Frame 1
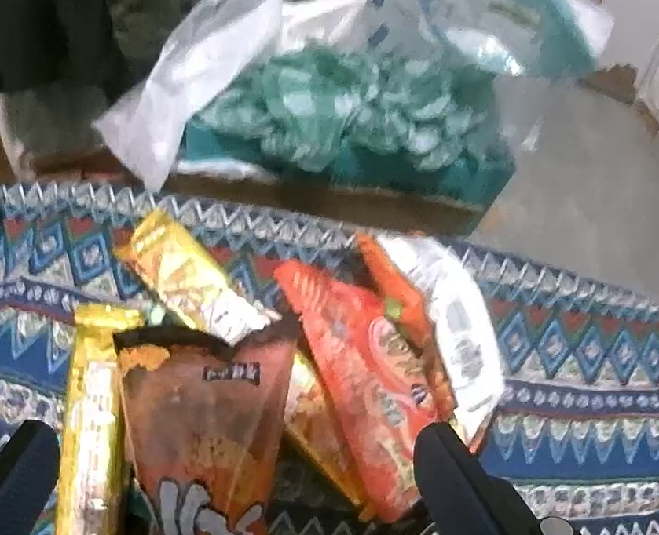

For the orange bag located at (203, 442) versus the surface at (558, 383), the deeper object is the surface at (558, 383).
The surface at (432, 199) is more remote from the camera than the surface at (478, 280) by 14.9 cm.
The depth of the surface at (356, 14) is 53.9 cm.
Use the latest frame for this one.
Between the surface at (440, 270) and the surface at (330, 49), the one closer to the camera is the surface at (440, 270).
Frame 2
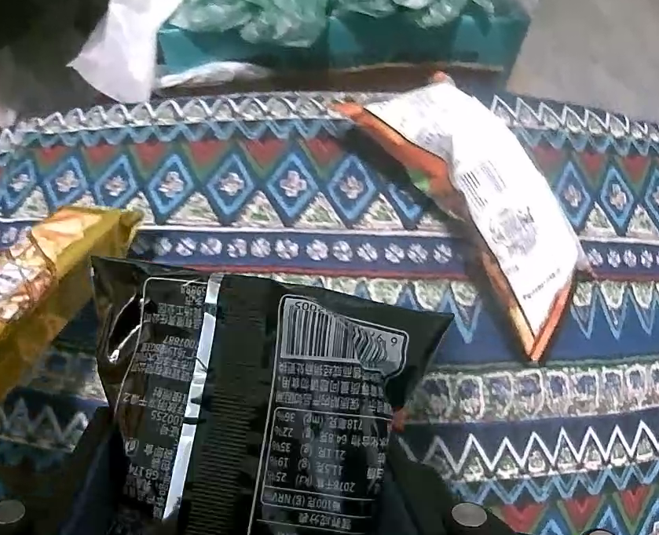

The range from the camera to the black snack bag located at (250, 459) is 9.0 cm.
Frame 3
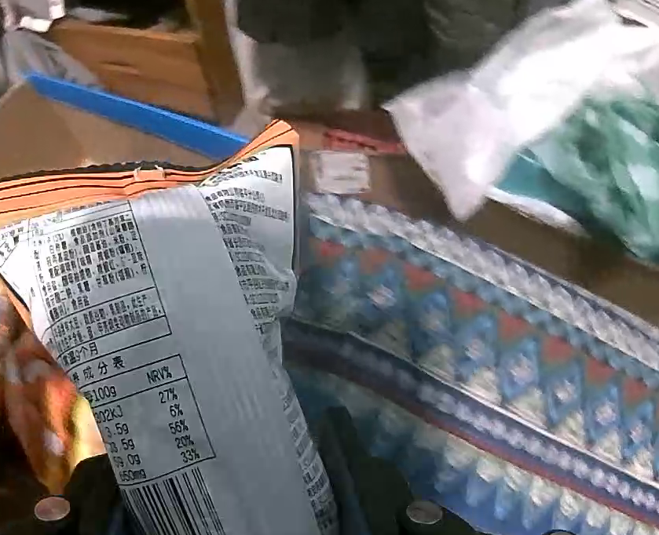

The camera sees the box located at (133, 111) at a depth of 26.3 cm.
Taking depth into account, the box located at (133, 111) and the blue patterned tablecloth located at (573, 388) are 33.2 cm apart.
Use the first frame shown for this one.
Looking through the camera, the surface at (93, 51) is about 48.2 cm away.
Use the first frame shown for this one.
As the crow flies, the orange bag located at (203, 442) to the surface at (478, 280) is 24.9 cm.
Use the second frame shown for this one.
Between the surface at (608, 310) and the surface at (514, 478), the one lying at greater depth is the surface at (608, 310).
